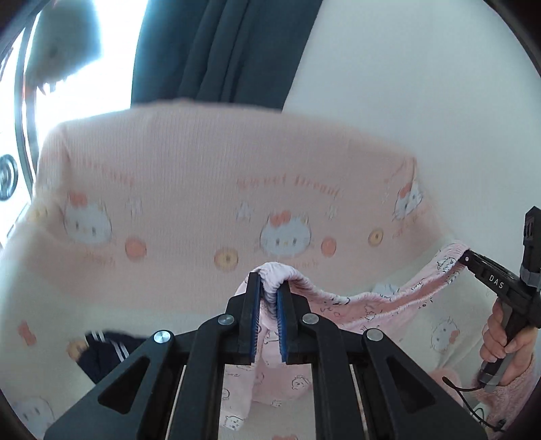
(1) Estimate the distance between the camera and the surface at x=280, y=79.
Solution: Roughly 46.9 cm.
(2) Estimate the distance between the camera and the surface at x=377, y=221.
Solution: Roughly 78.1 cm.
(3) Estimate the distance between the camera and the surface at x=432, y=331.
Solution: Roughly 54.3 cm.
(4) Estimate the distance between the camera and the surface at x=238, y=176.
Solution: Roughly 54.9 cm.
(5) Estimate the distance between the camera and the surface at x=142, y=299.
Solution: Roughly 48.1 cm.
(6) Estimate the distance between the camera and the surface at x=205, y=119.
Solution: Roughly 44.9 cm.
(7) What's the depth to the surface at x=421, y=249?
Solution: Roughly 72.0 cm.
